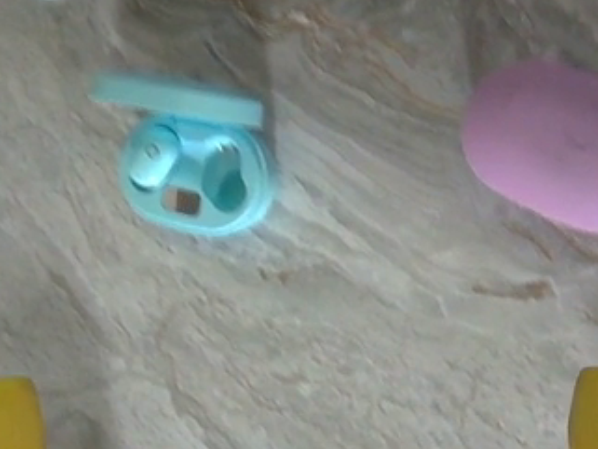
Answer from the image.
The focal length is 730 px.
**In the image, does the pink case seen at (567, 142) appear to the left of the gripper? Answer yes or no.**
no

**To line up with the gripper, should the earbud travel right or left across the picture?**
right

**If the gripper travels 0.07 m the way it's pointing, do its fingertips stop short of the point level with the light teal oval charging case seen at (194, 168)? Answer yes or no.**
yes

**Is the light teal oval charging case seen at (194, 168) found to the left or right of the pink case seen at (567, 142) in this wrist-cam image?**
left

**do the fingertips overshoot the pink case seen at (567, 142) when the gripper goes 0.06 m forward? Answer yes or no.**
no

